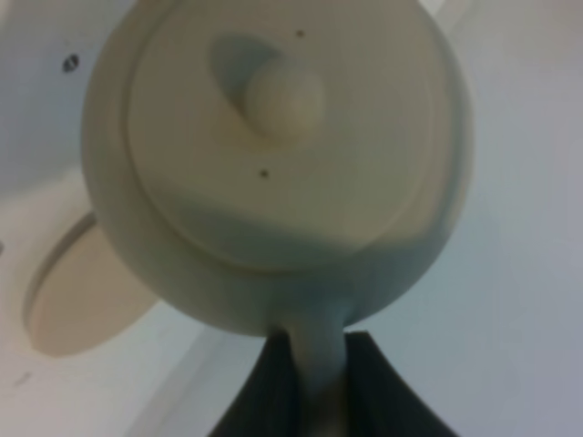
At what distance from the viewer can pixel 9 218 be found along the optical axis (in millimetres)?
209

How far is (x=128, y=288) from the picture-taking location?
0.312 meters

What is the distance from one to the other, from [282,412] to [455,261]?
0.407 meters

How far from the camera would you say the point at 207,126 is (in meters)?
0.149

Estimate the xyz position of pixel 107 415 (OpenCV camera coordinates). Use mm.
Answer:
(-141, 149, 425)

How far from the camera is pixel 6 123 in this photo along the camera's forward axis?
0.182 m

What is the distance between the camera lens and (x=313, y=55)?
0.503 feet

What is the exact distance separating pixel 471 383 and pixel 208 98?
40.5 centimetres

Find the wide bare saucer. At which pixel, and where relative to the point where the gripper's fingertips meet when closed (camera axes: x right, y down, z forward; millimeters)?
(79,294), offset (-107, 7, 152)

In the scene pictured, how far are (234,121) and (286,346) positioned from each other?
0.221 feet

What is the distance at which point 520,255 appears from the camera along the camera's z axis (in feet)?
1.480

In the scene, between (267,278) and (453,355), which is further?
(453,355)

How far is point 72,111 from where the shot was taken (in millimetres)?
201

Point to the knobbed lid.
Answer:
[283, 99]

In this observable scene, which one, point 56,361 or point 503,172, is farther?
point 503,172

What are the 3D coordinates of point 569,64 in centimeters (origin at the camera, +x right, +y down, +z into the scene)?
(21.1, -11.8, 42.8)

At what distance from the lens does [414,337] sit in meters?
0.488

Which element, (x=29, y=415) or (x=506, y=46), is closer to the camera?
(x=29, y=415)

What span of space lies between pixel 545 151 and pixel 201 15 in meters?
0.361
